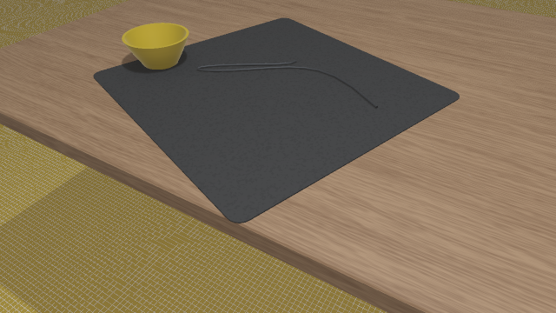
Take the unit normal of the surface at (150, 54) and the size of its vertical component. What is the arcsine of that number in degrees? 26
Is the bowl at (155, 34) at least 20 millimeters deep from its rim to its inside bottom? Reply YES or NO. YES
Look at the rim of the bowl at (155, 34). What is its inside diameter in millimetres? 96
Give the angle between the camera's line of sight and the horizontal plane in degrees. 39
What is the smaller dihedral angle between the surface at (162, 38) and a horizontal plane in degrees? 62
